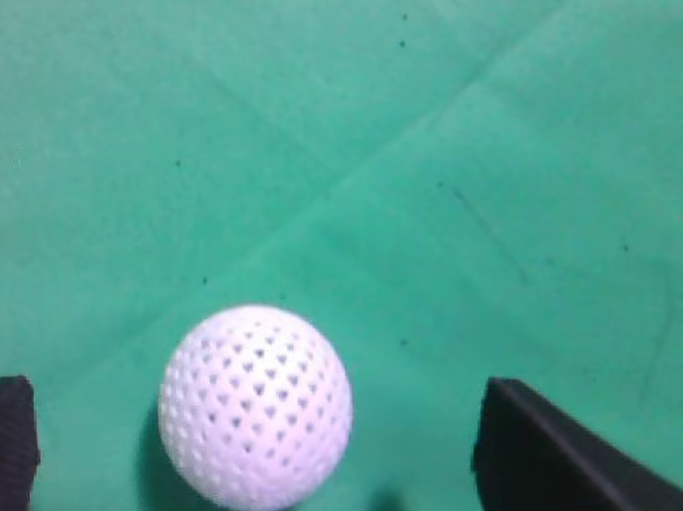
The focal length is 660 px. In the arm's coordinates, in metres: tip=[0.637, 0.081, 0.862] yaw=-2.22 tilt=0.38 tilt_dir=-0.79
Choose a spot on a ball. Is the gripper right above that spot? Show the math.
Ball: pixel (254, 407)
Going straight down, the gripper lands at: (261, 421)
Gap right in the image ≈ -0.001 m
Gap up in the image ≈ 0.003 m
Image right, in the arm's axes = (cos(yaw), sin(yaw)) = (cos(-2.22), sin(-2.22)) = (-0.605, -0.797)
Image up, in the arm's axes = (-sin(yaw), cos(yaw)) = (0.797, -0.605)
Move = gap right × image right + gap up × image up = -0.001 × (-0.605, -0.797) + 0.003 × (0.797, -0.605) = (0.003, -0.001) m
New position = tip + move = (0.637, 0.081) + (0.003, -0.001) = (0.640, 0.080) m
Distance to move = √(0.003² + (-0.001)²) = 0.003 m
Lined up (within 0.02 m)? 0.003 < 0.02, so yes
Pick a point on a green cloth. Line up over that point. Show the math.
Green cloth: pixel (85, 150)
Going straight down, the gripper lands at: (261, 421)
Gap right in the image ≈ -0.041 m
Gap up in the image ≈ 0.057 m
Image right, in the arm's axes = (cos(yaw), sin(yaw)) = (cos(-2.22), sin(-2.22)) = (-0.605, -0.797)
Image up, in the arm's axes = (-sin(yaw), cos(yaw)) = (0.797, -0.605)
Move = gap right × image right + gap up × image up = -0.041 × (-0.605, -0.797) + 0.057 × (0.797, -0.605) = (0.070, -0.002) m
New position = tip + move = (0.637, 0.081) + (0.070, -0.002) = (0.707, 0.079) m
Distance to move = √(0.070² + (-0.002)²) = 0.070 m
Already lined up (within 0.02 m)? 0.070 ≥ 0.02, so no
